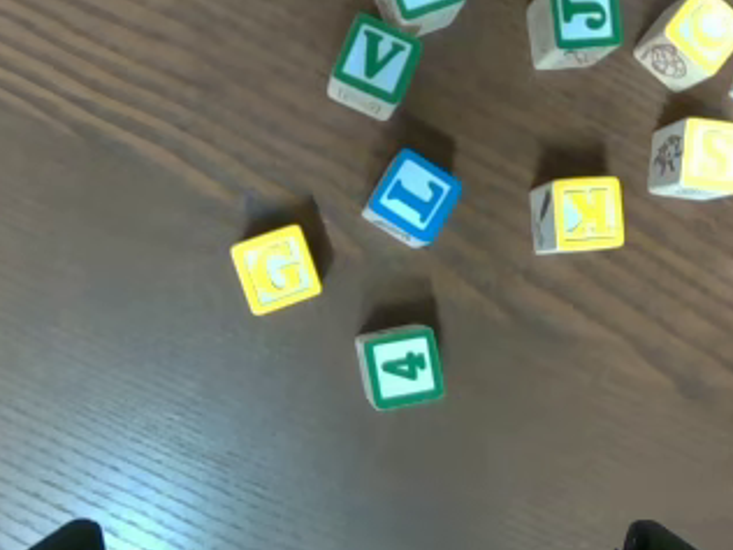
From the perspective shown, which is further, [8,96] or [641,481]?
[641,481]

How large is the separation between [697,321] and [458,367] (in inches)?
4.66

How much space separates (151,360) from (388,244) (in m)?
0.118

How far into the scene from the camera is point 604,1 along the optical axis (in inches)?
12.87

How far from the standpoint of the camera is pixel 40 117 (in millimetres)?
328

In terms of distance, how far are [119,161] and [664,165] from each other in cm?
24.4

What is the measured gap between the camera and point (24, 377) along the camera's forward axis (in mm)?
325

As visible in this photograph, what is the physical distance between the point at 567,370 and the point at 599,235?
68 mm

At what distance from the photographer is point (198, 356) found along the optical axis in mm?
334

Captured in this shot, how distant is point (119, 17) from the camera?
33.3cm

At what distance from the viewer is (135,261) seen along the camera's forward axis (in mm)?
331

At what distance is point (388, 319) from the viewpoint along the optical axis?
344 millimetres

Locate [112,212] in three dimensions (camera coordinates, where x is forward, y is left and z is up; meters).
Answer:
(0.331, 0.112, 0.027)

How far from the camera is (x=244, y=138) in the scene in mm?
338

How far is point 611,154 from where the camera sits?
358 millimetres

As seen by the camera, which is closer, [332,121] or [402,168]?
[402,168]

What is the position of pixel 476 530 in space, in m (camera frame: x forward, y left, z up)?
(0.346, -0.051, -0.118)

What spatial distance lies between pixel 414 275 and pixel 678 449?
0.153 metres

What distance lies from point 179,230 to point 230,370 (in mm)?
66

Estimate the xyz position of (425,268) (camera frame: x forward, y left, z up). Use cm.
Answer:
(34.6, -2.7, 0.3)
